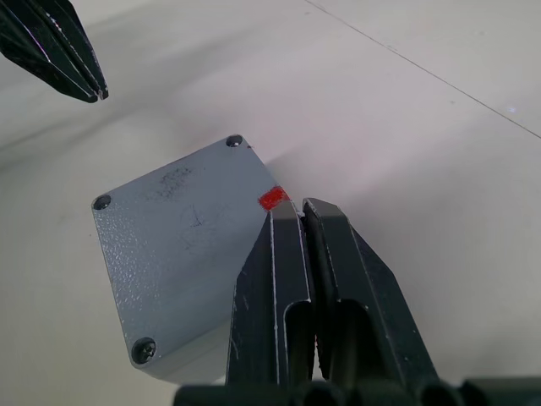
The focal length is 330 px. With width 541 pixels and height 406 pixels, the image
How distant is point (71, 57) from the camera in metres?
0.132

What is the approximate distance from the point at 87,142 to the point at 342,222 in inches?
9.39

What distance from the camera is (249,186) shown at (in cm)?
13.3

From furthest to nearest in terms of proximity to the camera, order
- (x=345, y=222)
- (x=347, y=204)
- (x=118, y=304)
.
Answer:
(x=347, y=204) → (x=118, y=304) → (x=345, y=222)

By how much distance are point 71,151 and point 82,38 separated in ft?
0.451

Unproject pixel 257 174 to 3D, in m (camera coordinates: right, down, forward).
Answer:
(-0.005, -0.010, 0.137)

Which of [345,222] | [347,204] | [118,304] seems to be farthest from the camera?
[347,204]

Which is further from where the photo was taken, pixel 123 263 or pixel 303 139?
pixel 303 139

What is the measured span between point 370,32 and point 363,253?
0.975 ft

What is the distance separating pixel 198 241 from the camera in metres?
0.119

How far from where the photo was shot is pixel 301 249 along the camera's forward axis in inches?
2.75

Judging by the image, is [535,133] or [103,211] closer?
[103,211]

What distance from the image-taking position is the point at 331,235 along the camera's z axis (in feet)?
0.237

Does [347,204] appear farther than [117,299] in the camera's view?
Yes

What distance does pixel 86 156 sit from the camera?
24.2 cm

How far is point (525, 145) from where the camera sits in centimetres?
19.7

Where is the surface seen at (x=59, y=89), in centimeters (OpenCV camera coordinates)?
(-8.6, -4.5, 13.6)

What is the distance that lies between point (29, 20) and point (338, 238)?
140 millimetres

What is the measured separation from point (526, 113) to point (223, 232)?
8.62 inches

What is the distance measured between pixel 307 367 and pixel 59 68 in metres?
0.139

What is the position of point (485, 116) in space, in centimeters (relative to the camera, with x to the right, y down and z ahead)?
(14.4, -5.5, 21.8)

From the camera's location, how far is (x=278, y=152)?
219mm

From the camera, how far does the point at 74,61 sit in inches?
5.19
